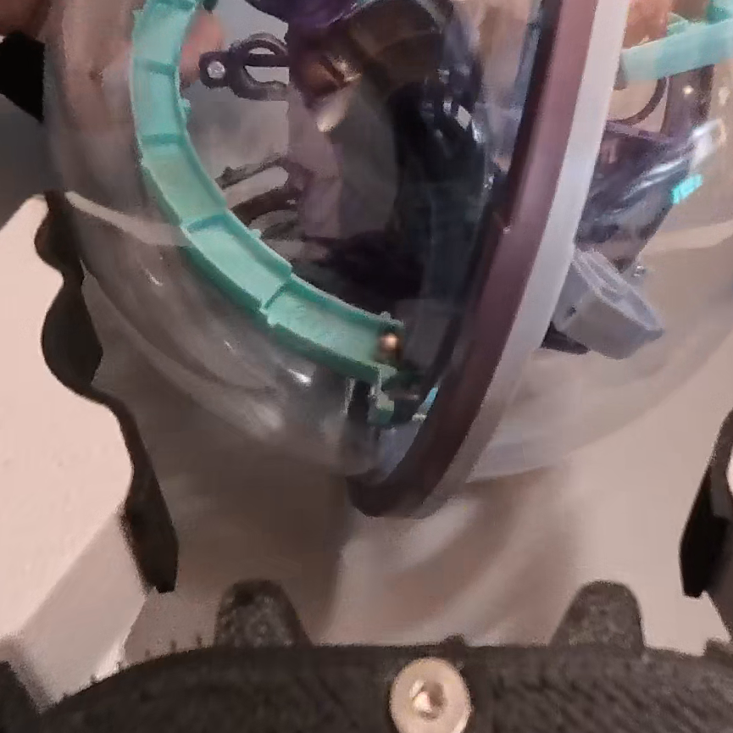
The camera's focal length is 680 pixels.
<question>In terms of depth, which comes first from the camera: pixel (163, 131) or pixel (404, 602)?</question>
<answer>Pixel (163, 131).</answer>
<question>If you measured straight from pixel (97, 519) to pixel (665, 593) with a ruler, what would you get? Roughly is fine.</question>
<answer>Approx. 6 inches.</answer>
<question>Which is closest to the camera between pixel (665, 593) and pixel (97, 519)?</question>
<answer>Pixel (97, 519).</answer>
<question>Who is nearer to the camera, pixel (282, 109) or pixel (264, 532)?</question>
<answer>Pixel (282, 109).</answer>
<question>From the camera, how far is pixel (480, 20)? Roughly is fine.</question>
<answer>Approx. 3 inches.</answer>
